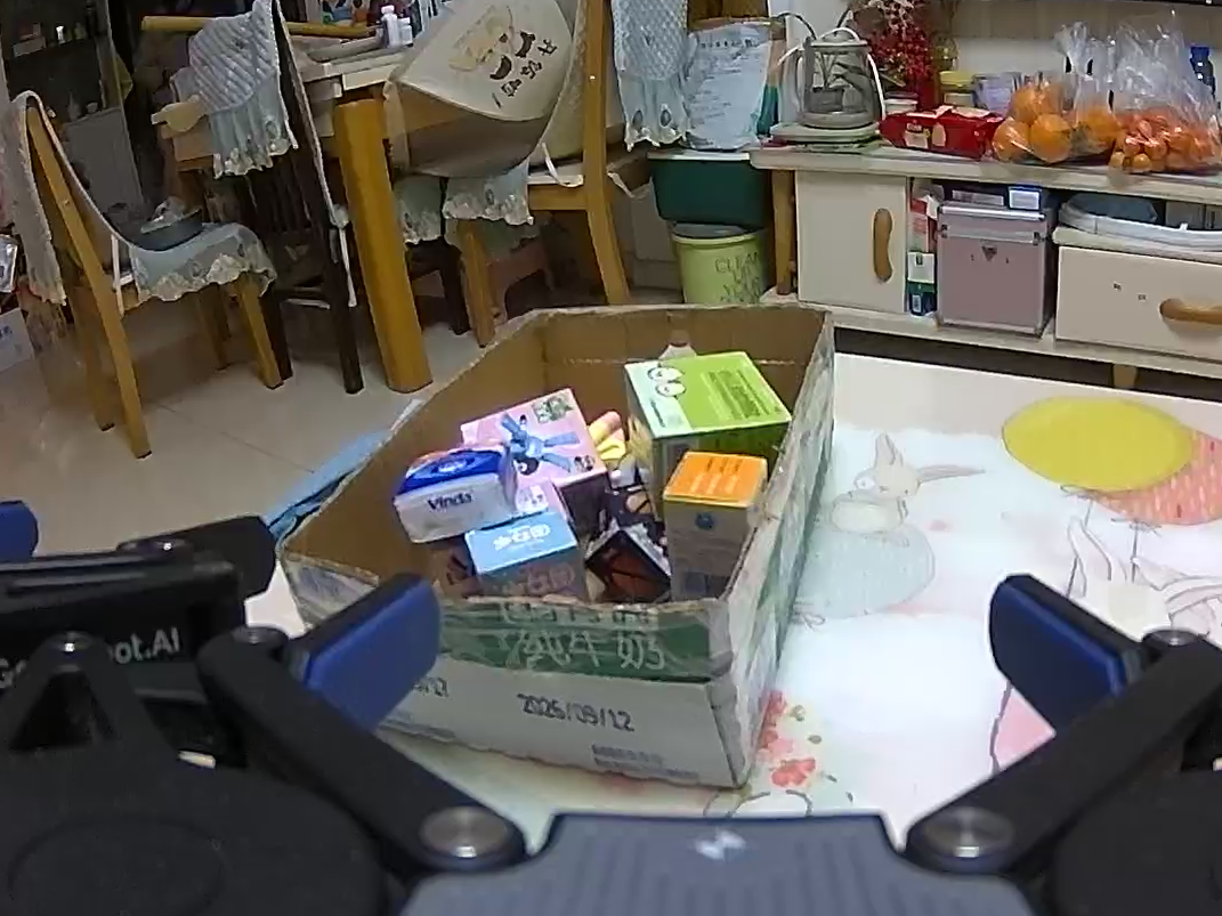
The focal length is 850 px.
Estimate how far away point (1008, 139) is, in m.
1.383
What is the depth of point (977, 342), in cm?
157.5
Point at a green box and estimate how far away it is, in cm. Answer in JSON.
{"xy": [713, 404], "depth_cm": 40.9}
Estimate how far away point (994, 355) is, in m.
1.642
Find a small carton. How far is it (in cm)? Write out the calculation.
Pixel: (713, 492)
Endpoints: (664, 512), (747, 538)
Size in the image = √((747 − 664)² + (538 − 512)²) = 87 px
Actual size ≈ 3.3 cm
Distance = focal length × actual size ÷ size in the image = 850 × 3.3 ÷ 87 = 32.2 cm
